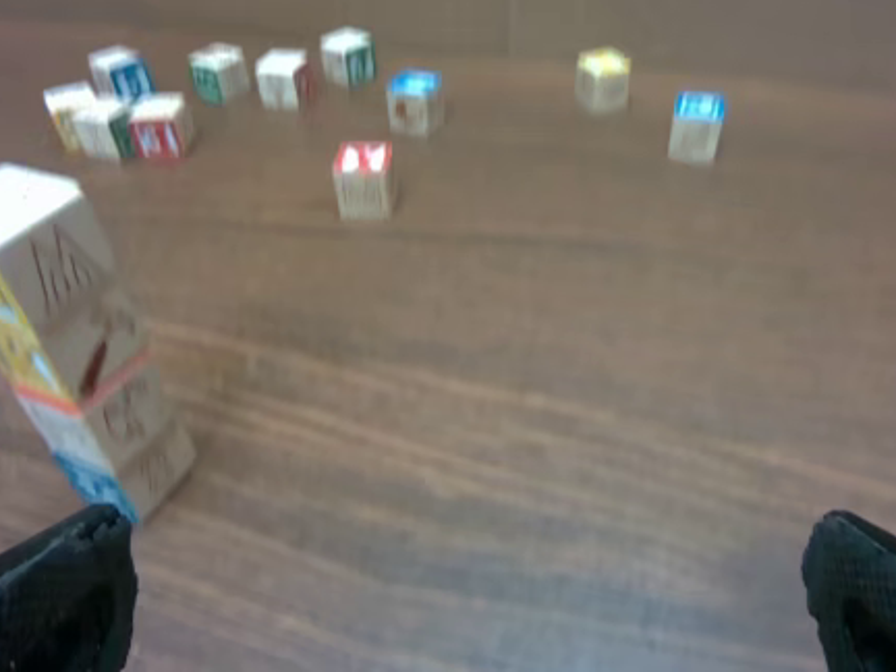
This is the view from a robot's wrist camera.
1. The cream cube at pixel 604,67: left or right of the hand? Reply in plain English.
From what I can see, right.
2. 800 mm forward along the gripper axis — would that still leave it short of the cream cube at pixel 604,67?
no
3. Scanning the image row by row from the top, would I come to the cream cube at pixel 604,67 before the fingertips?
Yes.
